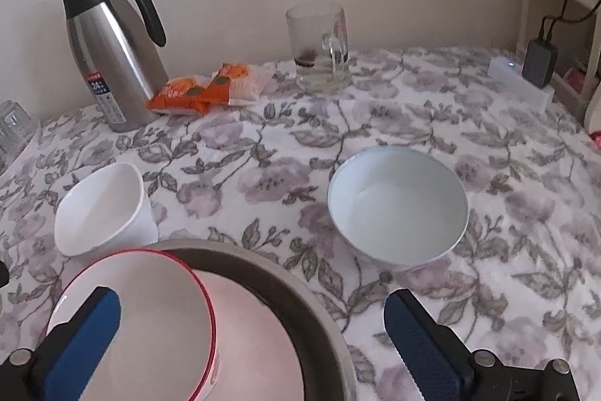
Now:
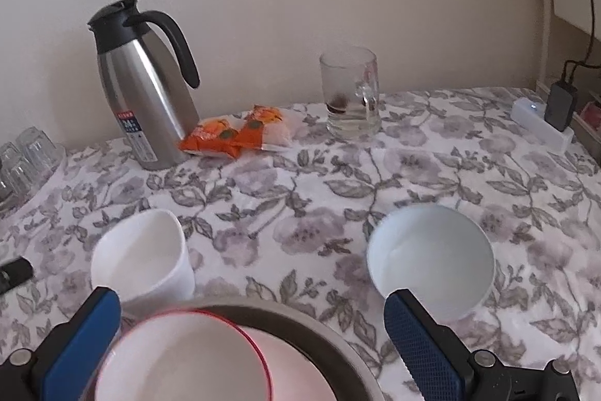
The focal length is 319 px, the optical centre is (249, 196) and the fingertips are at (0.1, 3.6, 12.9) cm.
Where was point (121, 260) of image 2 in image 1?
[85, 216]
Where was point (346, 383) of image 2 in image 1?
[308, 333]
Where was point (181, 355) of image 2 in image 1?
[128, 297]
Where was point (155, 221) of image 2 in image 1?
[117, 175]
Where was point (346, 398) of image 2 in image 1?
[307, 349]
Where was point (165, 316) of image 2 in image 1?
[114, 257]
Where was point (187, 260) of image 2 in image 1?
[148, 210]
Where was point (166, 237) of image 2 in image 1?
[127, 189]
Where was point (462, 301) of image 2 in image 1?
[434, 247]
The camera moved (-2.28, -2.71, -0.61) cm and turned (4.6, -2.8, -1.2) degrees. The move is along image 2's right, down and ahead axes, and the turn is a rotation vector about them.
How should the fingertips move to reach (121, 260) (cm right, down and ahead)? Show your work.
Match in image 1: (85, 216)
Lens distortion: too large to triangulate
Depth ≈ 34.5 cm
Right of the camera ≈ -14.9 cm
Down from the camera ≈ 7.4 cm
From the fingertips = (right, down, depth) − fingertips = (-14.9, 7.4, 34.5) − (0.1, 3.6, 12.9) = (-15.0, 3.8, 21.6) cm
Would closing now pinch that exact spot? no
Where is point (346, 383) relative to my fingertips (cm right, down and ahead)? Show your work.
Match in image 1: (308, 333)
Lens distortion: too large to triangulate
Depth ≈ 17.2 cm
Right of the camera ≈ 6.3 cm
Down from the camera ≈ 12.0 cm
From the fingertips = (right, down, depth) − fingertips = (6.3, 12.0, 17.2) − (0.1, 3.6, 12.9) = (6.2, 8.4, 4.3) cm
Would closing now pinch that exact spot? no
